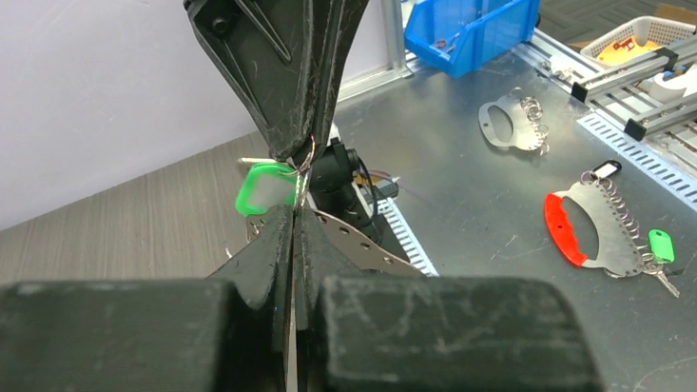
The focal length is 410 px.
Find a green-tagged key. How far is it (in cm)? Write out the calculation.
Location: (661, 244)
Edges: (658, 229), (664, 262)
Apparent size = √((664 − 658)² + (262 − 229)²) = 34 px
Real size ≈ 4.3 cm
Depth = focal length × real size ÷ apparent size = 410 × 4.3 ÷ 34 = 51.9 cm
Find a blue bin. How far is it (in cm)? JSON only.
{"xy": [481, 1], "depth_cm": 91.8}
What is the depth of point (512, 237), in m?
0.57
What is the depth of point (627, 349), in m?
0.45
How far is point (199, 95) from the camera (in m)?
0.83
